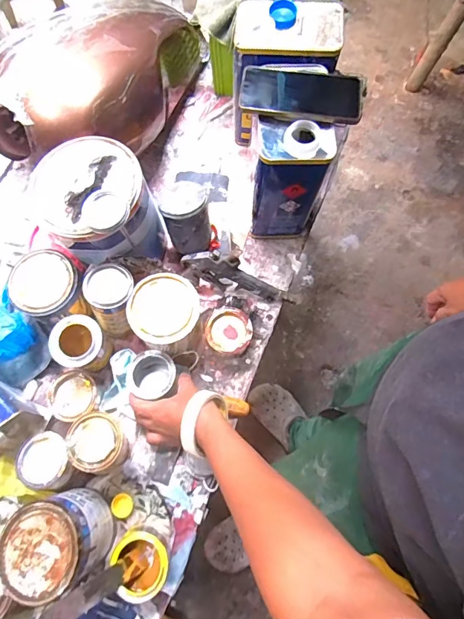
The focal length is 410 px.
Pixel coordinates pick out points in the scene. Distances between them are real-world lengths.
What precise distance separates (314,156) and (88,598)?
60.8cm

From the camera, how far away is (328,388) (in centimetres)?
141.2

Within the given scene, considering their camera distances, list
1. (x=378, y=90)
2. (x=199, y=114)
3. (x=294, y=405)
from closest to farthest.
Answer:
1. (x=199, y=114)
2. (x=294, y=405)
3. (x=378, y=90)

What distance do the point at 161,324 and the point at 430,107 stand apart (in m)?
1.76

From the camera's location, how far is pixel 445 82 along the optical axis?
5.916 feet

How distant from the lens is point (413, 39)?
187.6cm

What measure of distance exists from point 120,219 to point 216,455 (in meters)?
0.32

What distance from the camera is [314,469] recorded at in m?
0.65

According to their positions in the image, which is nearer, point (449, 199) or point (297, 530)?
point (297, 530)

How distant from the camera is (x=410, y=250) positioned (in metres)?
1.58

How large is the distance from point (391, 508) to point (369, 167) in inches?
59.99

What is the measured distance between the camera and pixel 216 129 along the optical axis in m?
0.86

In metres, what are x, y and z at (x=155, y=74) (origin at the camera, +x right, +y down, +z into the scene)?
(-0.144, -0.447, 0.732)

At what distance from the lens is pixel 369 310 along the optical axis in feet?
4.92

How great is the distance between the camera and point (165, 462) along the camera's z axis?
2.138ft

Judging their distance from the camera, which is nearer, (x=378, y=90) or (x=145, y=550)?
(x=145, y=550)

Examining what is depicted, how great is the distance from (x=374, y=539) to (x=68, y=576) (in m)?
0.35

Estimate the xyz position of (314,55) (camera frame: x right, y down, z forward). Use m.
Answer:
(0.127, -0.392, 0.609)

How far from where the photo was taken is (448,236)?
1.61 metres

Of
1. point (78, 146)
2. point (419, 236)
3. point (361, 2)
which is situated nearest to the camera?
point (78, 146)

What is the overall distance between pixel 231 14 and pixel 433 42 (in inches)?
49.16

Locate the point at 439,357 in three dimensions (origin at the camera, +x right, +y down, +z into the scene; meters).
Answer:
(0.183, 0.040, 0.390)

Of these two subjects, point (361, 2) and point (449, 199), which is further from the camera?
point (361, 2)
